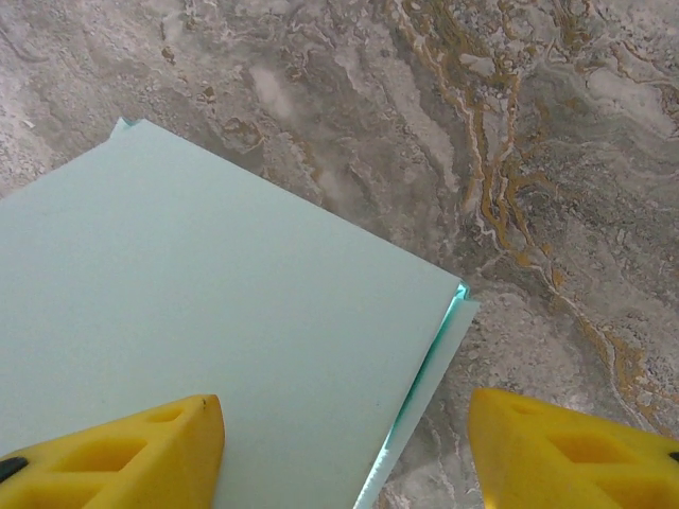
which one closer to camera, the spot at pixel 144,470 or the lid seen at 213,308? The spot at pixel 144,470.
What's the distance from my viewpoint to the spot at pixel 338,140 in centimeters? 19.3 cm from the camera.
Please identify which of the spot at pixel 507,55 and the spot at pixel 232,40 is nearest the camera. It's the spot at pixel 507,55.
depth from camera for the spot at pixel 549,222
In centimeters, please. Maybe 17.1 cm.
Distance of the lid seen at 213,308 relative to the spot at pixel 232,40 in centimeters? Straight line: 15.5 cm.
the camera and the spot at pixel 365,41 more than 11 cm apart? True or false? True.
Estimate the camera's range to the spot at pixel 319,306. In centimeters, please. Looks like 12.3 cm.
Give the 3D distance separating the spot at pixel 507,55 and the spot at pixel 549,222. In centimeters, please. Close to 7.6 cm.
